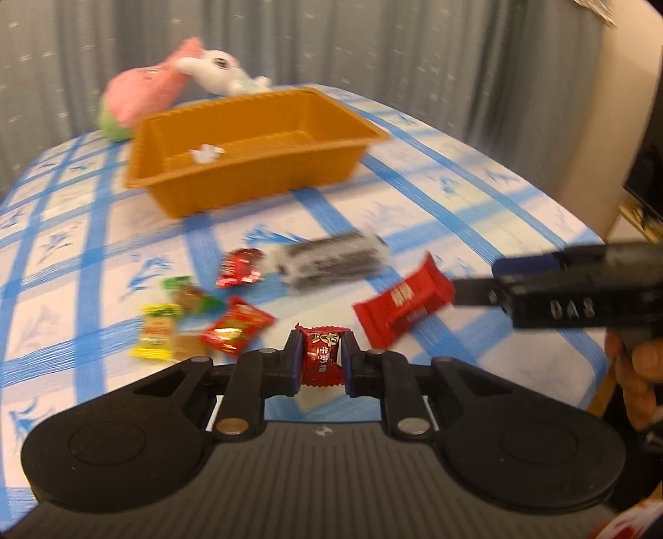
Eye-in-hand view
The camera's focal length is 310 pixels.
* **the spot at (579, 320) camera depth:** 0.115 metres
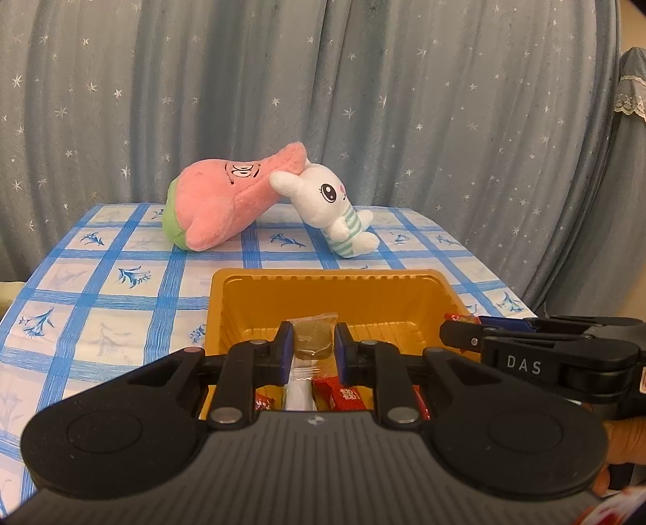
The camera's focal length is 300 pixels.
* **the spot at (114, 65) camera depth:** 0.424 metres
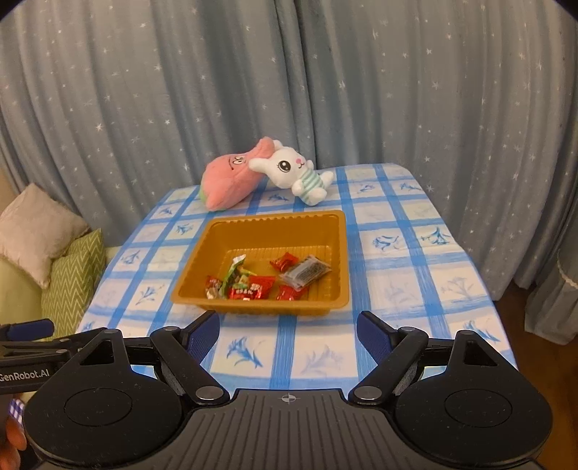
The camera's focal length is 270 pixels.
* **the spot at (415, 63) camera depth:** 0.604 metres
